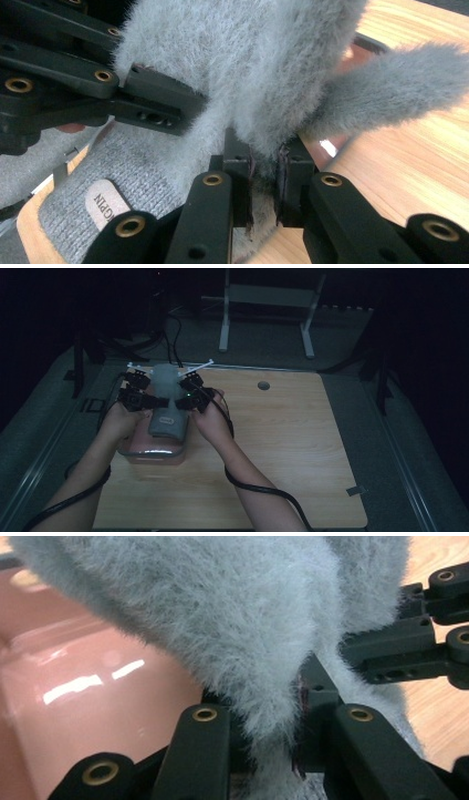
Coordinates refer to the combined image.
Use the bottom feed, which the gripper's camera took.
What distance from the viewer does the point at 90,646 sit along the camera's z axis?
27.2 cm

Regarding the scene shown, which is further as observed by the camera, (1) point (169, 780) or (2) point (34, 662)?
(2) point (34, 662)

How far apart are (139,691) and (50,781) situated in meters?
0.095

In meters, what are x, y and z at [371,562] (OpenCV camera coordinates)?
(0.045, -0.035, 0.095)

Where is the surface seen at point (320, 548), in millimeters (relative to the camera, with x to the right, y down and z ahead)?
(26, -36, 88)

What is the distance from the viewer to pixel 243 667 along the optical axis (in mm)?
77

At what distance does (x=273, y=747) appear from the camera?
0.078 metres

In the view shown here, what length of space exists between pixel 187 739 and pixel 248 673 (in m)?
0.024

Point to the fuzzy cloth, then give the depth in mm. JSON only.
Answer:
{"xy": [221, 596], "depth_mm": 74}

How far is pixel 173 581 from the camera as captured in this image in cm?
7.2

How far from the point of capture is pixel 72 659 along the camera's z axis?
0.869 feet

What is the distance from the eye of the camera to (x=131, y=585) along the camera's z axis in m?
0.072

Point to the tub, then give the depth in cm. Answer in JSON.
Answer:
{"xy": [83, 699], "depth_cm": 25.6}

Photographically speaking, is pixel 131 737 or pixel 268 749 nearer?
pixel 268 749

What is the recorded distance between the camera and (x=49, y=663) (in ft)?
0.851

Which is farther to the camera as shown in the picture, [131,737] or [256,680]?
[131,737]

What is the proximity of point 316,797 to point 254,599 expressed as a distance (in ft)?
0.193

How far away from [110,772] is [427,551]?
0.515m

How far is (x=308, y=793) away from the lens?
0.277 ft
